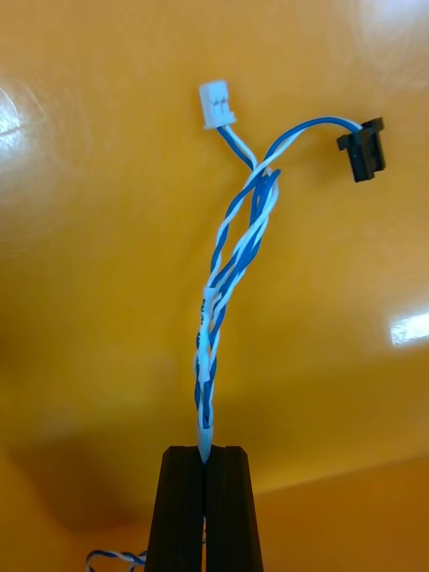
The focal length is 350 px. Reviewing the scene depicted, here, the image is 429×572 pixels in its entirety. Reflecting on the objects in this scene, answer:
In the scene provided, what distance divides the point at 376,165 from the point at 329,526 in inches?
4.49

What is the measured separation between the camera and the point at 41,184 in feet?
0.275

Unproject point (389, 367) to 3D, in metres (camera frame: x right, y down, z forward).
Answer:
(0.056, 0.025, 0.107)

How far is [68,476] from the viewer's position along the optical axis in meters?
0.127

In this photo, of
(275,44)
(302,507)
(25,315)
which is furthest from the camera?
(302,507)

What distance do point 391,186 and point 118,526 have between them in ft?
0.508

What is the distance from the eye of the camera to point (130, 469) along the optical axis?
4.96 inches

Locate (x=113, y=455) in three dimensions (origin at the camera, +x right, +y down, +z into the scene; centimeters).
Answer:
(-3.3, 5.9, 12.3)

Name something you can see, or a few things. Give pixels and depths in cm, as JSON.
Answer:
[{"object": "white plug", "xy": [216, 104], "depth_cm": 7.5}, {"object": "black plug", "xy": [363, 150], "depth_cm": 7.6}]

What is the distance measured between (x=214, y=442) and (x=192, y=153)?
93 millimetres

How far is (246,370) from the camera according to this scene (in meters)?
0.107

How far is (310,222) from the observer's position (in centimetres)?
8.8

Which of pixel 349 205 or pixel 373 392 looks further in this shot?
pixel 373 392

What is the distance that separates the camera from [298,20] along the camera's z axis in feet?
0.230

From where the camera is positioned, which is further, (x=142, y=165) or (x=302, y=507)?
(x=302, y=507)

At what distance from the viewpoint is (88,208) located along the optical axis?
86 millimetres

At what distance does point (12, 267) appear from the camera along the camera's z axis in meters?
0.093

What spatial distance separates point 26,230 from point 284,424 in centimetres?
9.7
